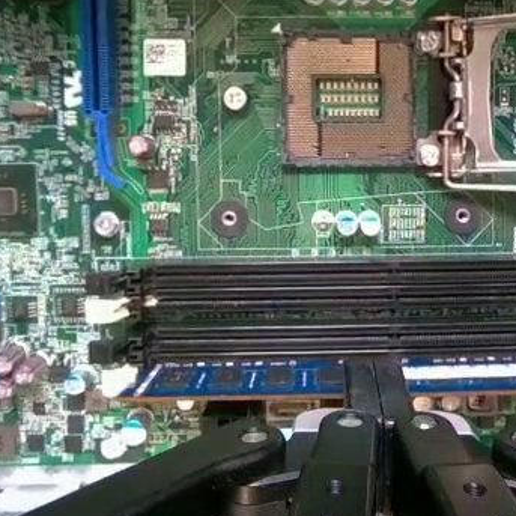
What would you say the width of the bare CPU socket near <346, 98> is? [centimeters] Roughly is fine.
I'd estimate 4 cm.

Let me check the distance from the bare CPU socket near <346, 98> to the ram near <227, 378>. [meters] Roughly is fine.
Just about 0.09 m.

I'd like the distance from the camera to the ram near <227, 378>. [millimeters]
180 mm, roughly.

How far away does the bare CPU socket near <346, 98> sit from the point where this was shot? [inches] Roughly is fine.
Somewhere near 7 in.

